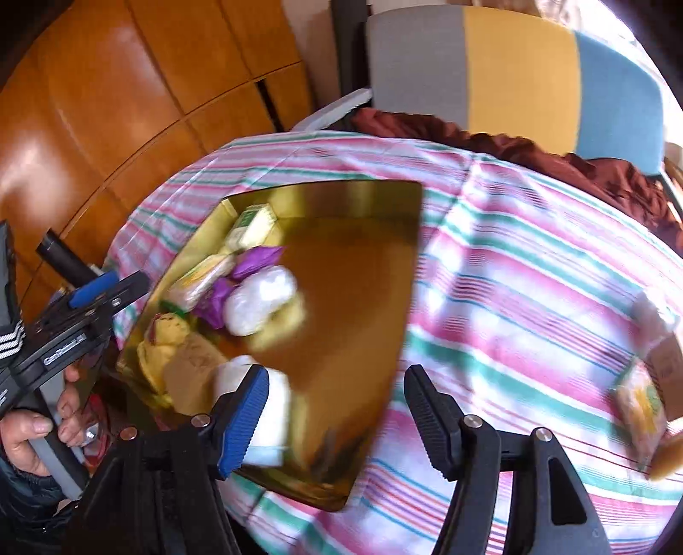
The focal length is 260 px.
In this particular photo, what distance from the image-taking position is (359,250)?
25.7 cm

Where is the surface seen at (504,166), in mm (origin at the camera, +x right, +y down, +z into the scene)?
(240, -187, 282)

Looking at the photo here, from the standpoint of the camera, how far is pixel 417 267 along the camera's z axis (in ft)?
0.729

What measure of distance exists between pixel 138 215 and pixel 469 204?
814mm

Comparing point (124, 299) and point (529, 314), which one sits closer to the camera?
point (124, 299)

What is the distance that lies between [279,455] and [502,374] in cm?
16.7

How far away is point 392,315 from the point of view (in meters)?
0.208

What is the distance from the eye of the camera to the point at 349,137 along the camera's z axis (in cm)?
42.9

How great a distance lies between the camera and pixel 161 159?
68.8 cm

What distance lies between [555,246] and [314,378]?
0.896 feet

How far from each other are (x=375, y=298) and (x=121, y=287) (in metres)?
0.206

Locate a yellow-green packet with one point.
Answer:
[643, 405]

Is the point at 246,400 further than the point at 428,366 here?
No

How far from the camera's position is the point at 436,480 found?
129 mm

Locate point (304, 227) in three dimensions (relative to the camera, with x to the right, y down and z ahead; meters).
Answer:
(-0.037, -0.083, 0.301)

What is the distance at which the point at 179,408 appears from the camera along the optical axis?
0.539 feet

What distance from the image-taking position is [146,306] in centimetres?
24.6

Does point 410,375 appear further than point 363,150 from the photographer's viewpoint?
No
